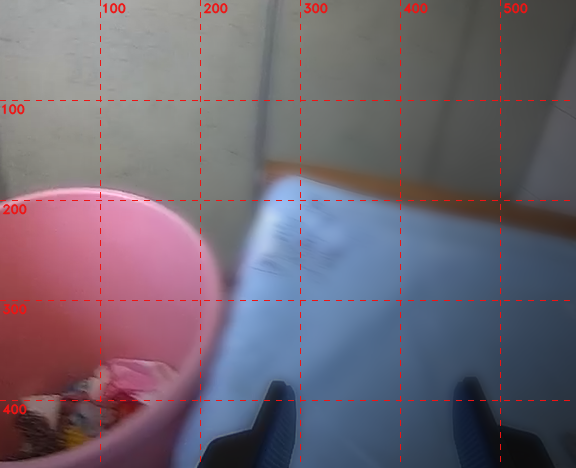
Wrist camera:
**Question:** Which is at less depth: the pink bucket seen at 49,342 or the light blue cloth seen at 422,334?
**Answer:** light blue cloth

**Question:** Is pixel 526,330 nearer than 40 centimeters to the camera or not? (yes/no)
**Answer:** Yes.

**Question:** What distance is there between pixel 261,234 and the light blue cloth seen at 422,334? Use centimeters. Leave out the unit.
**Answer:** 12.5

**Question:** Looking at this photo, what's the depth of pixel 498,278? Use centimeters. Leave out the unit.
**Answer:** 32.2

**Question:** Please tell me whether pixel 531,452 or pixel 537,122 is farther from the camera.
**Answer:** pixel 537,122

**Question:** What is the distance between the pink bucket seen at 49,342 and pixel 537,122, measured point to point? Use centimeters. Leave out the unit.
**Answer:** 115.5

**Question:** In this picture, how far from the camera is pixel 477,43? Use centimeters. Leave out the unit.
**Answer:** 86.2

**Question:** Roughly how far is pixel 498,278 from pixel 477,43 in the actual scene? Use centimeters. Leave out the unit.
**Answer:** 70.4

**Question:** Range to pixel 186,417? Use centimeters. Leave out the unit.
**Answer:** 23.2

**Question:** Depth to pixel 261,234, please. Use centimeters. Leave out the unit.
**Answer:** 33.6

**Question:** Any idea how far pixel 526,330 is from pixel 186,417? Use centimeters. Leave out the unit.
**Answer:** 21.1

